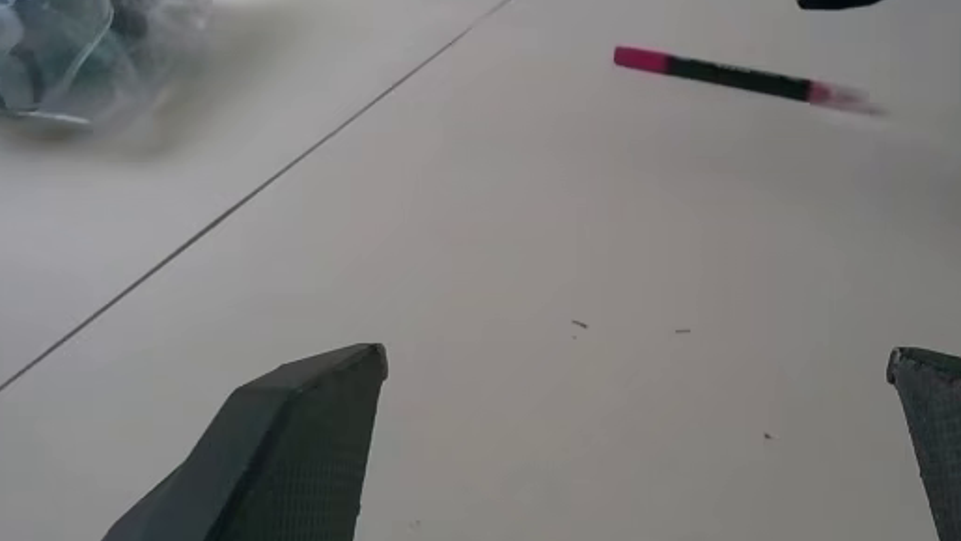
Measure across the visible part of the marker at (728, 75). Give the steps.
Actual size ≈ 14.3 cm
Edge pixels: (614, 53), (872, 104)
Size in the image = √((872 - 614)² + (104 - 53)²) = 263 px
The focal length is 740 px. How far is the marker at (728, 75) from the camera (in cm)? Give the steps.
Depth = focal length × actual size / size in the image = 740 × 14.3 / 263 = 40.2 cm
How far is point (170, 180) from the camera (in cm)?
30.8
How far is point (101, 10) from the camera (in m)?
0.338
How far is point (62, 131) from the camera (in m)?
0.332
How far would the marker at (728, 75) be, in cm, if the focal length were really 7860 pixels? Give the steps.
Depth = focal length × actual size / size in the image = 7860 × 14.3 / 263 = 427.4 cm
